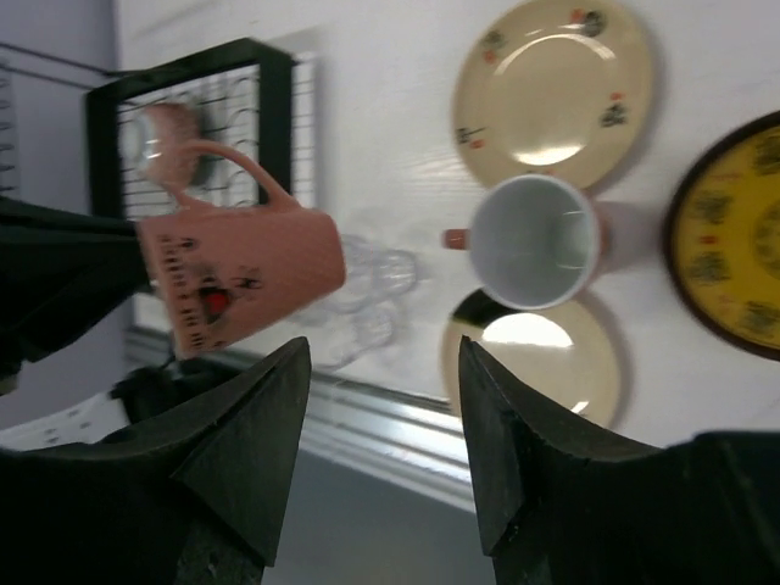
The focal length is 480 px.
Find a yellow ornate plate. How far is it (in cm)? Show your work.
Pixel: (722, 230)
Edges: (721, 140), (721, 336)
Size in the image = 336 − 140 = 196 px
True size ≈ 12.6 cm
Depth = focal length × true size ÷ size in the image = 480 × 12.6 ÷ 196 = 30.9 cm
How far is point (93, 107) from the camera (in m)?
0.699
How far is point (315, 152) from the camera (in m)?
0.512
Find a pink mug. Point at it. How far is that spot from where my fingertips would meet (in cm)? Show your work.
Where the fingertips would meet: pixel (382, 349), depth ≈ 14.9 cm
Pink mug: pixel (234, 268), depth ≈ 21.7 cm
Forward = object depth − fingertip depth = 21.7 − 14.9 = 6.8 cm
Right of the fingertips ≈ -7.0 cm
Down from the fingertips ≈ -2.8 cm
Total distance = √(forward² + right² + down²) = √(6.8² + (-7.0)² + (-2.8)²) = 10.2 cm
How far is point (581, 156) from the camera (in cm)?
35.1
